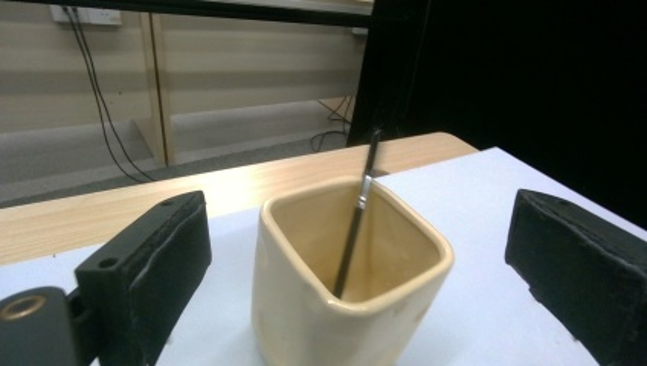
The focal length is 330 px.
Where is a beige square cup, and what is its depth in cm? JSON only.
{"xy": [318, 330], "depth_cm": 13.8}
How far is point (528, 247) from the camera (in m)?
0.086
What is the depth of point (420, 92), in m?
1.397
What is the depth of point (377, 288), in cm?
22.4
